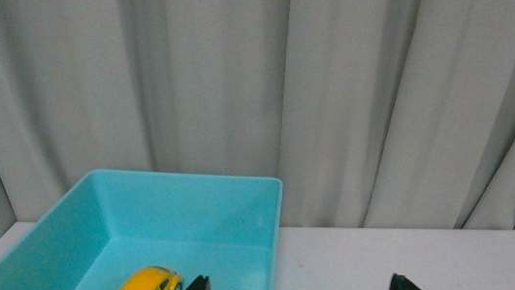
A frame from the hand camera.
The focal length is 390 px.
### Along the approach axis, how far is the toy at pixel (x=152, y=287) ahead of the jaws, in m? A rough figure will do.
0.22

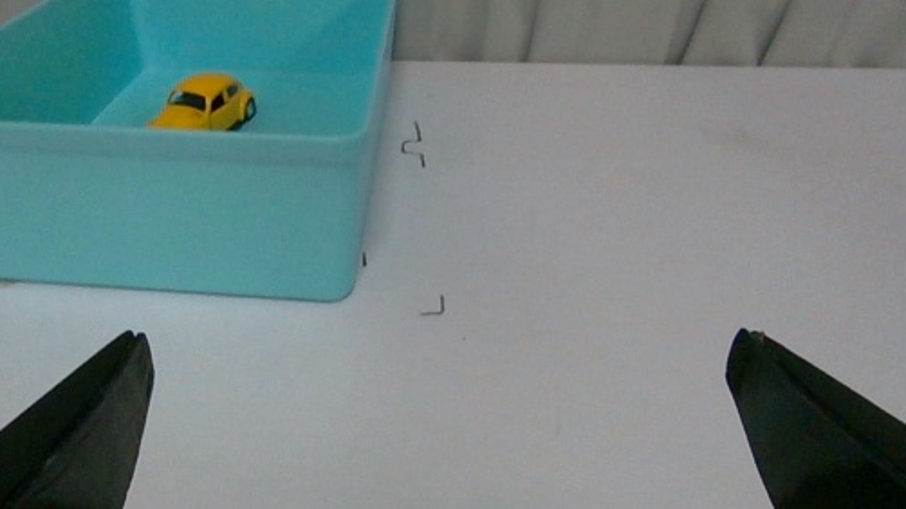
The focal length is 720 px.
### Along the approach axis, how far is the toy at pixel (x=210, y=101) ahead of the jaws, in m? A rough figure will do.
0.40

